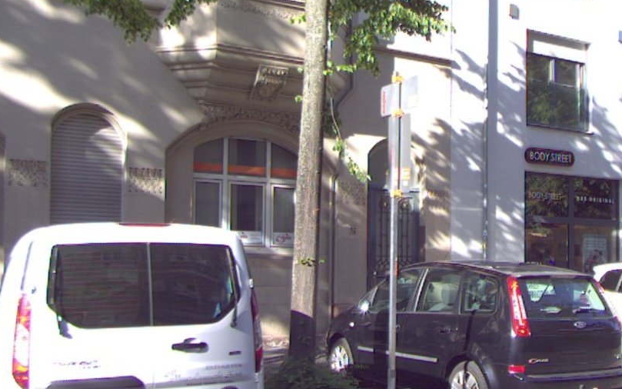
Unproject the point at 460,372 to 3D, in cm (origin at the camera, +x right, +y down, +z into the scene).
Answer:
(149, 170, 735)

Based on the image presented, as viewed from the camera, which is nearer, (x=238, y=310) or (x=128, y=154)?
(x=238, y=310)

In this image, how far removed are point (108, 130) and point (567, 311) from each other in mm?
7823

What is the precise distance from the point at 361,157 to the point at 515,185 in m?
3.78

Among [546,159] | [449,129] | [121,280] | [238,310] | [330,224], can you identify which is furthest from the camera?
[546,159]

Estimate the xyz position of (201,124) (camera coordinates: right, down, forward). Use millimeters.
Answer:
(-1765, -1091, 12702)

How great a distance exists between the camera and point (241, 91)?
12.7m

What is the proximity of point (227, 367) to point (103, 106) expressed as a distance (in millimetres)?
7689

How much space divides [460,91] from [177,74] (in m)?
5.78

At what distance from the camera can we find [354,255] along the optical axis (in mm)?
13725

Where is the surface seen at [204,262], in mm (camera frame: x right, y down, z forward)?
(-751, 474, 5469)

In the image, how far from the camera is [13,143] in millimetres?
11282

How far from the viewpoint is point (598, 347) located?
6.98 m

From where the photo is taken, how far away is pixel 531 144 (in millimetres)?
15754

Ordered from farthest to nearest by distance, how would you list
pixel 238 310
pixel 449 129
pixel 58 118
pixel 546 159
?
pixel 546 159 → pixel 449 129 → pixel 58 118 → pixel 238 310

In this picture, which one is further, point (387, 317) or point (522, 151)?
point (522, 151)

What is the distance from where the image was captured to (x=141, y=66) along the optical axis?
1223 centimetres

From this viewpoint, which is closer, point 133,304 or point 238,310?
point 133,304

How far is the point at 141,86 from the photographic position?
12.2 meters

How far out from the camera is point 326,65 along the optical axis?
808 cm

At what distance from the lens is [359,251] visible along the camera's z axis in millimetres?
13726

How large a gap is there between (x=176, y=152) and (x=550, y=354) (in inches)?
293

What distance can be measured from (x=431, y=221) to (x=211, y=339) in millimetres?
9939
